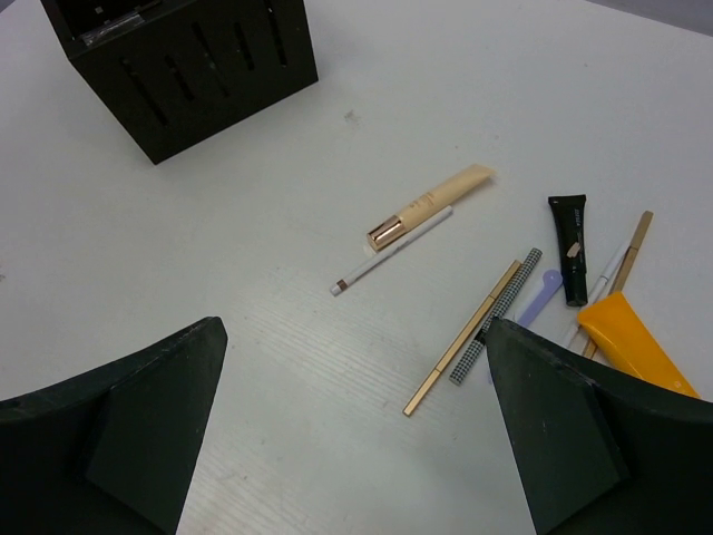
Question: From the camera's viewpoint, should the orange tube seen at <636, 347> be moved right or left to close the sideways gap to the gold pencil seen at <462, 340>?
1. right
2. left
Answer: 2

Question: After turning this image a quarter turn clockwise, is the black tube seen at <569, 247> above or below the white pencil seen at <391, 251>?
1. above
2. below
Answer: 2

Question: If the image were flipped horizontally, which would be further left, the gold pencil seen at <462, 340> or the orange tube seen at <636, 347>?
1. the orange tube
2. the gold pencil
Answer: 1

Question: If the checkered pencil seen at <513, 288> is pushed straight away from the white pencil seen at <391, 251>, which way does the checkered pencil seen at <513, 288> slide in the image, left or right?
1. left
2. right
Answer: 2

Question: Which direction, right or left as seen in the image, should the gold cap seen at <432, 205> be nudged to get it closer to the black tube seen at <569, 247>?
1. left
2. right
Answer: 2

Question: After a horizontal flip of this frame, like a selfie preview, where would the checkered pencil seen at <513, 288> appear: right or left?
1. right
2. left
Answer: 2

